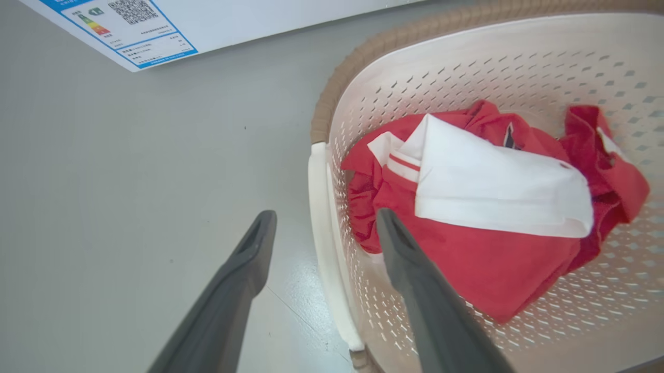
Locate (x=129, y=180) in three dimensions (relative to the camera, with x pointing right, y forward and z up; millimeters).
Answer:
(-226, 280, -2)

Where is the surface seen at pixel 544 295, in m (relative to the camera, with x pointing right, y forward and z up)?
(0.200, 0.225, -0.109)

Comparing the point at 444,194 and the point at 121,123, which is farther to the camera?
the point at 121,123

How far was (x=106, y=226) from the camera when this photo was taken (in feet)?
0.92

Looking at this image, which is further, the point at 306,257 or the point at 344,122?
the point at 306,257

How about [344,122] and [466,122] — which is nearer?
[344,122]

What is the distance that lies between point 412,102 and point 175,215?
27.2 centimetres

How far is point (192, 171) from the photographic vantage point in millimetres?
279

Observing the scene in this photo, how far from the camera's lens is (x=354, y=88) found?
15.0 cm

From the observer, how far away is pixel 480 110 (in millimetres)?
242

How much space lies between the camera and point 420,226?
19.8 centimetres

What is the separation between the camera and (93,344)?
0.919 ft

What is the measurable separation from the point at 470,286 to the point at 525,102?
183 millimetres

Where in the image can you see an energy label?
(130, 26)

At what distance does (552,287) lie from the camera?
0.23 metres

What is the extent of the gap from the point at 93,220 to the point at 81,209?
0.067 feet

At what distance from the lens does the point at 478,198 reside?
179 mm

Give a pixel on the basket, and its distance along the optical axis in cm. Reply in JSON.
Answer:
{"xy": [467, 67], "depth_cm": 17.6}

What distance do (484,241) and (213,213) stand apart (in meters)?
0.26
